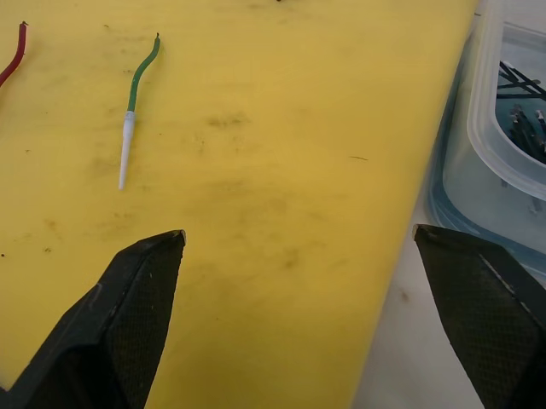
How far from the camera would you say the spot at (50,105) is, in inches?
6.5 in
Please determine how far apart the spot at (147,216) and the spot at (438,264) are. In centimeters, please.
10.7 cm
